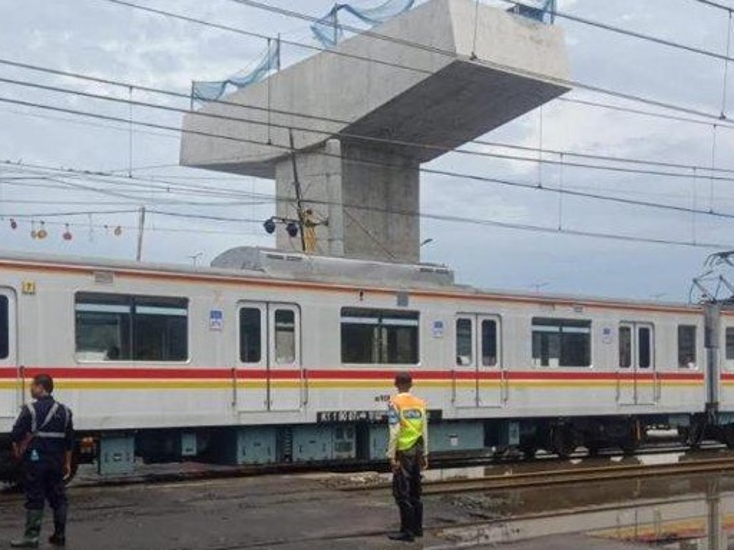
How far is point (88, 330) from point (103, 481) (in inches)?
106

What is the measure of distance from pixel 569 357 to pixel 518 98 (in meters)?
9.79

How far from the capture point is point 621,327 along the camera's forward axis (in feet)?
72.5

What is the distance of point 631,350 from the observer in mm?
22283

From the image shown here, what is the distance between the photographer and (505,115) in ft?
98.5

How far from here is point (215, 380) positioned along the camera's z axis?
16354 millimetres

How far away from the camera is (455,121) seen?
1179 inches

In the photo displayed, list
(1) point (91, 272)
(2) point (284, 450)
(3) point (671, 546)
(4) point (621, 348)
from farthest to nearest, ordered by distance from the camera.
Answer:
(4) point (621, 348) → (2) point (284, 450) → (1) point (91, 272) → (3) point (671, 546)

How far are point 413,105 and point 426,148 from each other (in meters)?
2.62

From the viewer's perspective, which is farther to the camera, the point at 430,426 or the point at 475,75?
the point at 475,75

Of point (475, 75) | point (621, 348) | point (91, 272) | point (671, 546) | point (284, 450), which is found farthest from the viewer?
point (475, 75)

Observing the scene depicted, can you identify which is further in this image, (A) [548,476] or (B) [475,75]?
(B) [475,75]

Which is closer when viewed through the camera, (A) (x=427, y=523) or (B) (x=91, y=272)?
(A) (x=427, y=523)

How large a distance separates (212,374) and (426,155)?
56.2ft

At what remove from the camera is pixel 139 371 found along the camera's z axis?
50.7 ft

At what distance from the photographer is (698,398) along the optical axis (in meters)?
23.6

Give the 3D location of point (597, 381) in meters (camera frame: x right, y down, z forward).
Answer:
(4.46, 2.07, 21.63)

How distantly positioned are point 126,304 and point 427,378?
227 inches

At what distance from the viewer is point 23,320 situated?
14284 millimetres

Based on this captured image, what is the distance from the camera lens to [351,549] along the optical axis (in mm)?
10929

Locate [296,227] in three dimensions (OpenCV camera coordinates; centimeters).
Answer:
(-190, -128, 2967)

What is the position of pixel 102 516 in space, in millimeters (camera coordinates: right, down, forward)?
(-2945, 2690, 12333)

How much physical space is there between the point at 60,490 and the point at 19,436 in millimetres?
669
